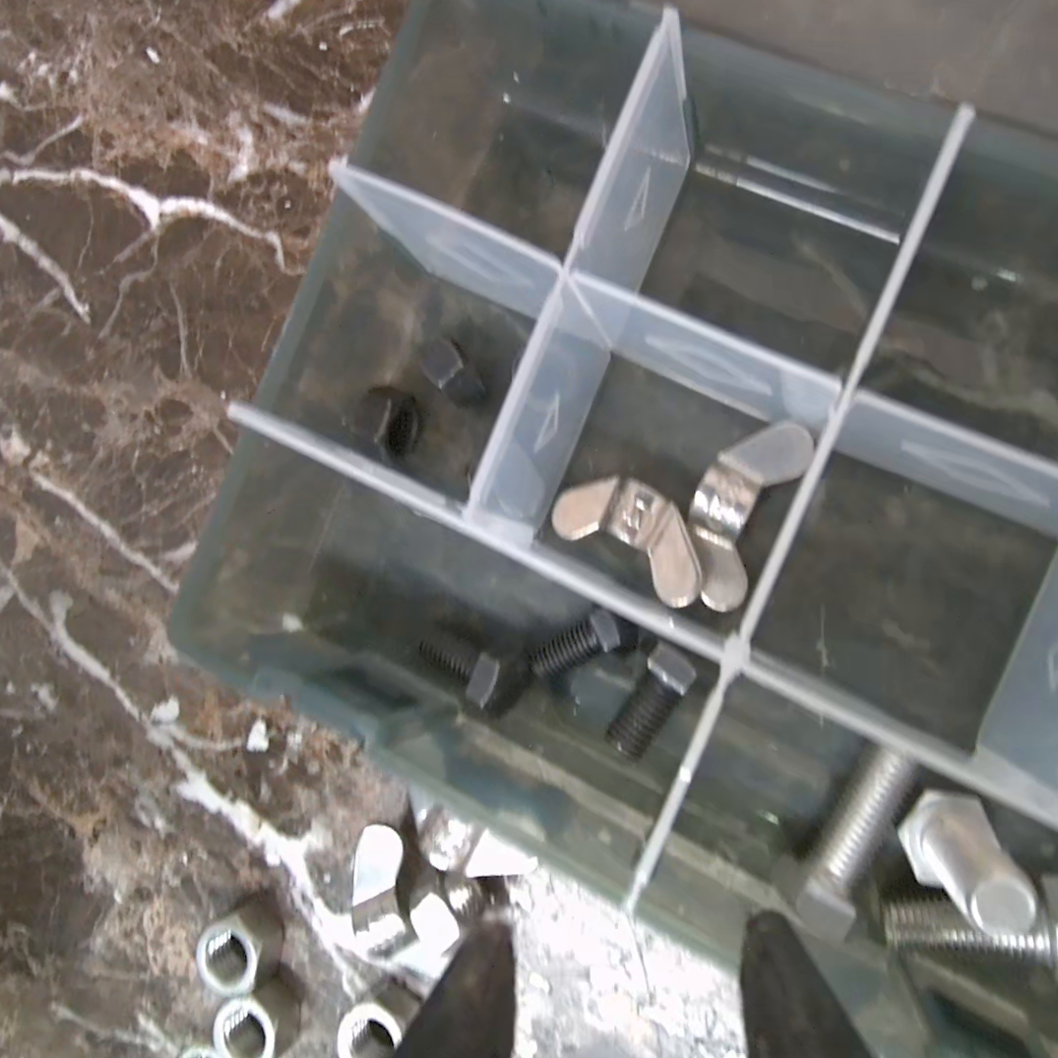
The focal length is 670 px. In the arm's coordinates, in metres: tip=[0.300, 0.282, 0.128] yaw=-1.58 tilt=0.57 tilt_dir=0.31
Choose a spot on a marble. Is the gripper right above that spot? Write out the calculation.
Marble: pixel (10, 193)
Where the gripper would land: (673, 829)
Gap right in the image ~ -0.270 m
Gap up in the image ~ 0.208 m
Image right, in the arm's axes = (cos(yaw), sin(yaw)) = (cos(-1.58), sin(-1.58)) = (-0.009, -1.000)
Image up, in the arm's axes = (-sin(yaw), cos(yaw)) = (1.000, -0.009)
Move = gap right * image right + gap up * image up = -0.270 * (-0.009, -1.000) + 0.208 * (1.000, -0.009) = (0.210, 0.268) m
New position = tip + move = (0.300, 0.282) + (0.210, 0.268) = (0.510, 0.550) m
Distance to move = sqrt(0.210**2 + 0.268**2) = 0.340 m
Lined up (within 0.02 m)? 0.340 >= 0.02, so no
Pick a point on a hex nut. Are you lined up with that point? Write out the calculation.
Hex nut: pixel (239, 943)
Where the gripper would land: (673, 829)
Gap right in the image ~ -0.157 m
Gap up in the image ~ -0.057 m
Image right, in the arm's axes = (cos(yaw), sin(yaw)) = (cos(-1.58), sin(-1.58)) = (-0.009, -1.000)
Image up, in the arm's axes = (-sin(yaw), cos(yaw)) = (1.000, -0.009)
Move = gap right * image right + gap up * image up = -0.157 * (-0.009, -1.000) + (-0.057) * (1.000, -0.009) = (-0.056, 0.158) m
New position = tip + move = (0.300, 0.282) + (-0.056, 0.158) = (0.244, 0.440) m
Distance to move = sqrt((-0.056)**2 + 0.158**2) = 0.168 m
Lined up (within 0.02 m)? 0.168 >= 0.02, so no
